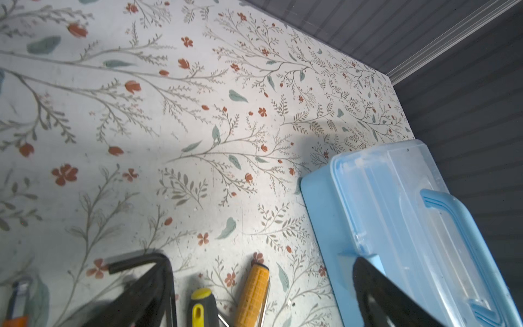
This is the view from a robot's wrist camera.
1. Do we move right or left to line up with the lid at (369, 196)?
Right, I think.
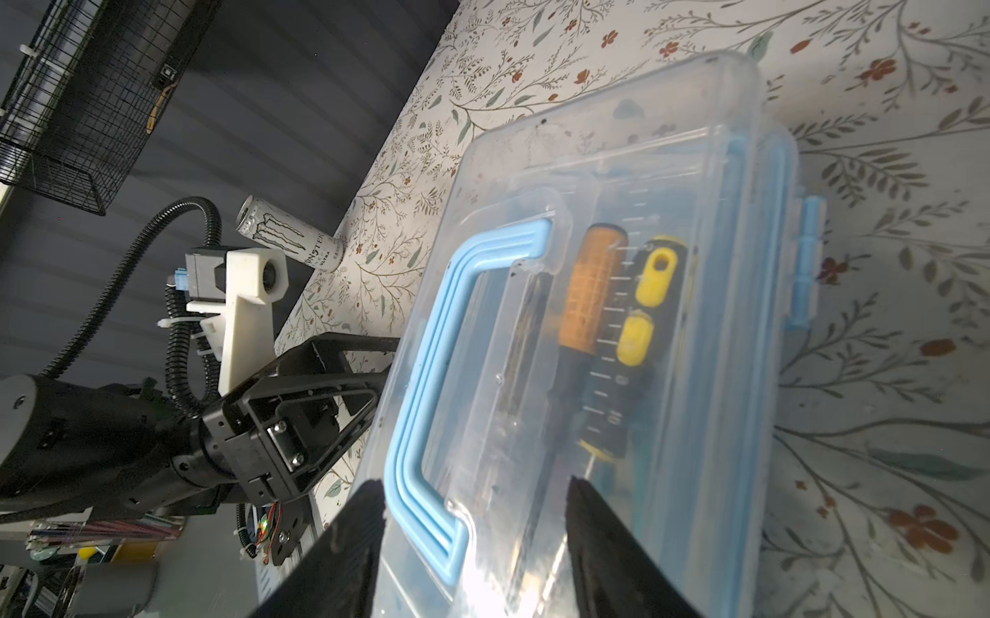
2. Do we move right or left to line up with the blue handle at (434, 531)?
Left, I think.
